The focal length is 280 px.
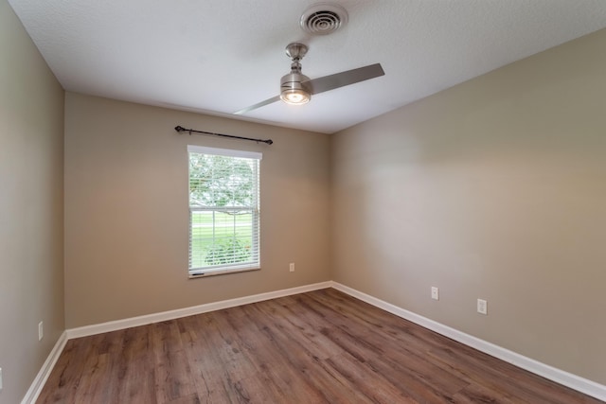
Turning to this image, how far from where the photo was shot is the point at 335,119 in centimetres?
370

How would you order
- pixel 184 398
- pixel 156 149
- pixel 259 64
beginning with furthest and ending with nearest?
pixel 156 149, pixel 259 64, pixel 184 398

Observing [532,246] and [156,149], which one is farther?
[156,149]

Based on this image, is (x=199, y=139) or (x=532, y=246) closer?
(x=532, y=246)

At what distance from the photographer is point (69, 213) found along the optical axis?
2.73 m

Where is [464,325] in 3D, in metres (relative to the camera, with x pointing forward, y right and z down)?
(2.62, 1.51, 1.16)

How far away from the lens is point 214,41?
6.36 feet

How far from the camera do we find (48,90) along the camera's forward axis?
2.27 meters

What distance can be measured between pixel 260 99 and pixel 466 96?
201 cm

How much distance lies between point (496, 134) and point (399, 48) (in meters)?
1.15

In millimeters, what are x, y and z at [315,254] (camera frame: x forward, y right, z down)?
(4277, 195, 795)

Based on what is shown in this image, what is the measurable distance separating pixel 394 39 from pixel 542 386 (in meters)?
2.65

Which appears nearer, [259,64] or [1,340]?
[1,340]

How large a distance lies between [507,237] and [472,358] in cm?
106

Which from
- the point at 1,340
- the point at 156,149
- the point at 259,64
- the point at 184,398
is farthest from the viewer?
the point at 156,149

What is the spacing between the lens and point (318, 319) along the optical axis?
3170 millimetres

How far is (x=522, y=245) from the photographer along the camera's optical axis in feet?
7.33

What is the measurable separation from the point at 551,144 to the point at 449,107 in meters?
0.93

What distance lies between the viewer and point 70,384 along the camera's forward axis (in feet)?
6.68

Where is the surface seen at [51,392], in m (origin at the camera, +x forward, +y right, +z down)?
(1.95, -1.75, 1.33)

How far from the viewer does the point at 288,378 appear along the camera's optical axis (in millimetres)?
2105

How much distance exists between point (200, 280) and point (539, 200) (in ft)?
11.2

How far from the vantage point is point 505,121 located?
2.34 m
